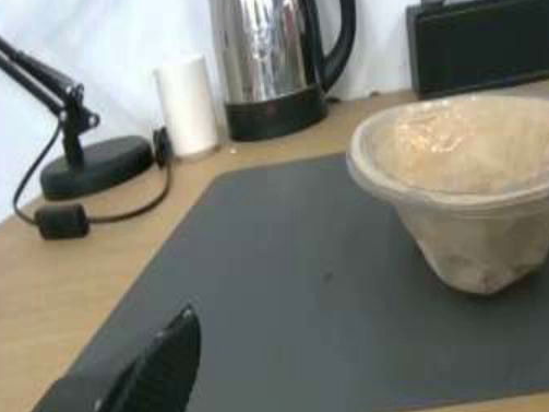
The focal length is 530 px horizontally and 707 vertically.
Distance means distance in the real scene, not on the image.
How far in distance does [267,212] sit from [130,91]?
0.53 meters

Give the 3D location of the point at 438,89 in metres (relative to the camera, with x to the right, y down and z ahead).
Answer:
(0.237, -0.127, 0.744)

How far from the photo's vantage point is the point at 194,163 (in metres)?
0.75

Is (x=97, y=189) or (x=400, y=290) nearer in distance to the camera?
(x=400, y=290)

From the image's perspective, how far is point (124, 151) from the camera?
0.77 m

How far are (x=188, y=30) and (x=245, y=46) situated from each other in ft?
0.69

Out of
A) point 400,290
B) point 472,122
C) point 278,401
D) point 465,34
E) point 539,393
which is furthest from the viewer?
point 465,34

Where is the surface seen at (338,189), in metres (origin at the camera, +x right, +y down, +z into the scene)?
(0.066, -0.012, 0.525)

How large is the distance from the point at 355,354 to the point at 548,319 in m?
0.11

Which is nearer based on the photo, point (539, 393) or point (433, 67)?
point (539, 393)

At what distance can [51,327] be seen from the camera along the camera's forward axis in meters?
0.43

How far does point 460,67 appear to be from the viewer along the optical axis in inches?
28.80

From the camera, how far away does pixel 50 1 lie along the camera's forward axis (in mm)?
955

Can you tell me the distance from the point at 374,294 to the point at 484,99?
0.510 feet

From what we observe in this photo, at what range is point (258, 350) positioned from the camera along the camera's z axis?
321 millimetres

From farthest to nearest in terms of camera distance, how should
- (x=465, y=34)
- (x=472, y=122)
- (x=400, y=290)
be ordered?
(x=465, y=34) → (x=472, y=122) → (x=400, y=290)

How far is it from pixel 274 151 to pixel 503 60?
0.34 m

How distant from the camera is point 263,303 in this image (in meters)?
0.37

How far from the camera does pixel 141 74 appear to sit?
95.5 cm

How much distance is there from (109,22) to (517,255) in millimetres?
809

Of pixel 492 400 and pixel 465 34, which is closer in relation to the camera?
pixel 492 400

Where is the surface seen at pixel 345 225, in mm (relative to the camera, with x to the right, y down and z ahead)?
(62, 12, 446)

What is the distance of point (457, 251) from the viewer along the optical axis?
27.5 cm
